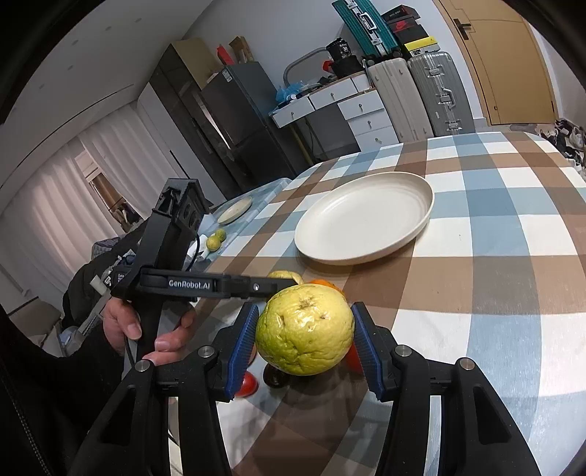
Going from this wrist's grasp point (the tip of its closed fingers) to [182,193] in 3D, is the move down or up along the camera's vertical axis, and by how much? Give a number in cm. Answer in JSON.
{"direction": "up", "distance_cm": 9.1}

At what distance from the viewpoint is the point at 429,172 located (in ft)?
1.051

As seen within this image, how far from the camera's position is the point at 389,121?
1420 mm

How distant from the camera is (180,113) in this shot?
2.163 m

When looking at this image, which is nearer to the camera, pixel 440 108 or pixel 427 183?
pixel 427 183

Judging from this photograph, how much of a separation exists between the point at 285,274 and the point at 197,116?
2.842 metres

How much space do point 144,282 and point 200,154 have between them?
3.077m

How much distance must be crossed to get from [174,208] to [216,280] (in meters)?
0.080

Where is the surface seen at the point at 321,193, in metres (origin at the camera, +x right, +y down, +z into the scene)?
(0.038, -0.127, 0.464)

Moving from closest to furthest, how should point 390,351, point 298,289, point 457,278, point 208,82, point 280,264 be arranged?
1. point 390,351
2. point 298,289
3. point 457,278
4. point 280,264
5. point 208,82

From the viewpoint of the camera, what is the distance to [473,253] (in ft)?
0.568

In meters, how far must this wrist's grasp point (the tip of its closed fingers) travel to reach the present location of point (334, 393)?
0.078

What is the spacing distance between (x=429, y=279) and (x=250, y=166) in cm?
250.3

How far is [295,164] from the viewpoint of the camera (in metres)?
2.137

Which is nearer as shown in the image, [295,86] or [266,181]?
[295,86]

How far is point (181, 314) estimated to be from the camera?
0.180 meters

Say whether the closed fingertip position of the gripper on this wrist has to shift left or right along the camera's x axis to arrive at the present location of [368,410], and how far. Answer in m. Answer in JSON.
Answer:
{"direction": "right", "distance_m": 0.045}

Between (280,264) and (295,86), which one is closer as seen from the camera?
(280,264)

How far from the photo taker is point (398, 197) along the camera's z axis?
298 mm

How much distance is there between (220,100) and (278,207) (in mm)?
2092

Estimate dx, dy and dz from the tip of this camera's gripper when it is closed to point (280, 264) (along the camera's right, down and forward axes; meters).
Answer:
(-0.034, -0.020, 0.199)

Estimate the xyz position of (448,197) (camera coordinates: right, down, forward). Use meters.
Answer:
(0.196, -0.076, 0.251)

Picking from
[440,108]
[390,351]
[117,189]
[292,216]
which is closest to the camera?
[390,351]

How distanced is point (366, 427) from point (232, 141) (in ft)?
8.565

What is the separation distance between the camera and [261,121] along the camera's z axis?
1835mm

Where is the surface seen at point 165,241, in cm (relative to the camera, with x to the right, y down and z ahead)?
(-12.0, -1.1, 16.9)

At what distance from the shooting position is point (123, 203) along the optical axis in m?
2.574
